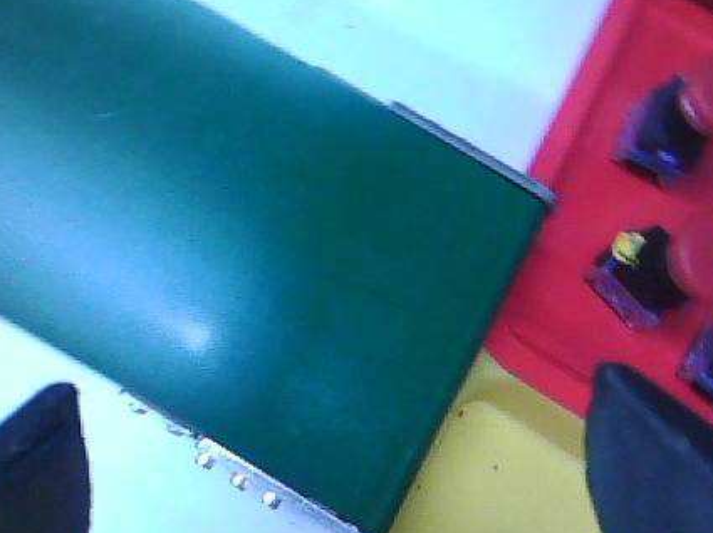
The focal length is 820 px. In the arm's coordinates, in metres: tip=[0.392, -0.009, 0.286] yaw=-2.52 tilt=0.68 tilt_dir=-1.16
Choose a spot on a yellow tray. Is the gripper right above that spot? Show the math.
Yellow tray: pixel (487, 501)
Spot straight below the gripper: (260, 461)
Error right in the picture ≈ 0.109 m
Error up in the picture ≈ -0.018 m
Picture right, in the arm's axes = (cos(yaw), sin(yaw)) = (cos(-2.52), sin(-2.52)) = (-0.813, -0.582)
Picture up, in the arm's axes = (-sin(yaw), cos(yaw)) = (0.582, -0.813)
Move = error right · picture right + error up · picture up = 0.109 · (-0.813, -0.582) + (-0.018) · (0.582, -0.813) = (-0.099, -0.049) m
New position = tip + move = (0.392, -0.009) + (-0.099, -0.049) = (0.293, -0.058) m
Length of the move = √((-0.099)² + (-0.049)²) = 0.110 m
Lined up (within 0.02 m)? 0.110 ≥ 0.02, so no
